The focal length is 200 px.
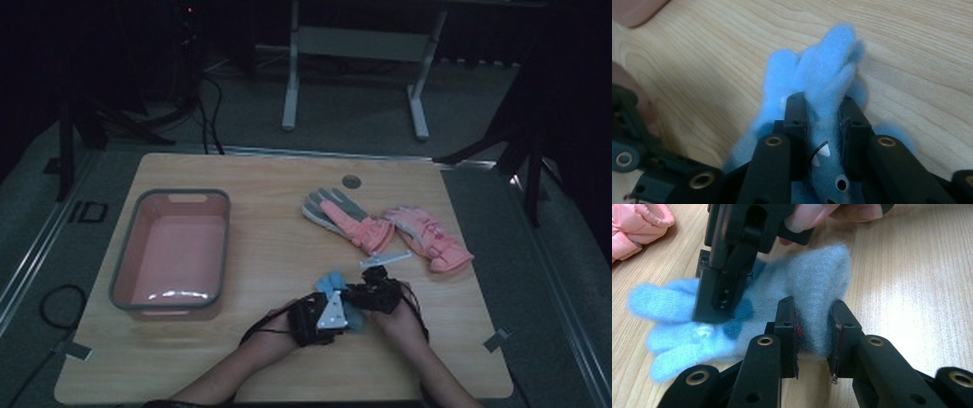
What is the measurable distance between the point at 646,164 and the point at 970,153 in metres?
0.130

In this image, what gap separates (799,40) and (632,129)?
0.361 feet

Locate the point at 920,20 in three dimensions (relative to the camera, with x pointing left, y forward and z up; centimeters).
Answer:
(-7.9, 12.2, 5.1)

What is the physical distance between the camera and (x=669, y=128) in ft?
0.496

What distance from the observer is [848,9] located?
0.472 ft

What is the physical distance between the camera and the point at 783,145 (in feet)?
0.219

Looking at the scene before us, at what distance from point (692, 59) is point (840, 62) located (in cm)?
14.7

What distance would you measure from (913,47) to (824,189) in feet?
0.318

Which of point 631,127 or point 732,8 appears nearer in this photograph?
point 631,127

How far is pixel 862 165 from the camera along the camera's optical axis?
0.073 metres

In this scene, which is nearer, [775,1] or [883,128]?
[883,128]

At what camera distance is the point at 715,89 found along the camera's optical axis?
15.3cm

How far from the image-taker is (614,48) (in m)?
0.227

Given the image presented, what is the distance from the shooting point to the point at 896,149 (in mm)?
63

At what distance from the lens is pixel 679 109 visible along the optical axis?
0.156 metres

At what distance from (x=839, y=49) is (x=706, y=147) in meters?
0.106

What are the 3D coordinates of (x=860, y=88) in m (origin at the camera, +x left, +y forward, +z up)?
(-0.039, 0.114, 0.007)

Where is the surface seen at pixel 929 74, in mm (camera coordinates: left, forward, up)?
(-74, 107, 15)

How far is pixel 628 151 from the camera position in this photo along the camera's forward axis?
2.98 inches

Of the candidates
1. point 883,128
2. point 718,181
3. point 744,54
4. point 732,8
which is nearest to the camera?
point 718,181

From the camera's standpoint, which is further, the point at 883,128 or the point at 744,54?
the point at 744,54

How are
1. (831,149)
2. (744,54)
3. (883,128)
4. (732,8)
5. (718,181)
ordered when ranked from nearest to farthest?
(718,181), (831,149), (883,128), (744,54), (732,8)

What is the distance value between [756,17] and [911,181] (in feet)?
0.542
